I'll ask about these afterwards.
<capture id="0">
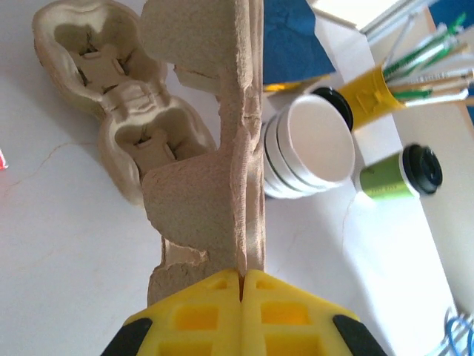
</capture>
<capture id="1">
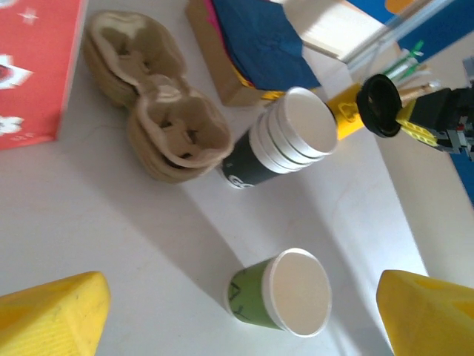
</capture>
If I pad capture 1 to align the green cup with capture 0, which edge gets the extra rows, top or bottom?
bottom
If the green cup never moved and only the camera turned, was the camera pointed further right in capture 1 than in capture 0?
yes
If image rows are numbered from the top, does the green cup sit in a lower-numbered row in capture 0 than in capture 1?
yes
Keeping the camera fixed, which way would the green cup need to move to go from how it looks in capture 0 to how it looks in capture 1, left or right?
left
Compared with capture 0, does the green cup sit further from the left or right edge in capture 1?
right
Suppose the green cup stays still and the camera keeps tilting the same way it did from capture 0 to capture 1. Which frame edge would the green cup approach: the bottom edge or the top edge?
the bottom edge
